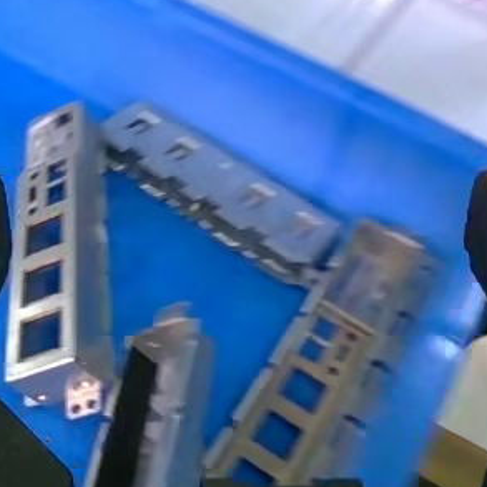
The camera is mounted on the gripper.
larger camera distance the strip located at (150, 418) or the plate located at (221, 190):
the plate
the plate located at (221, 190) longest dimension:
116 millimetres
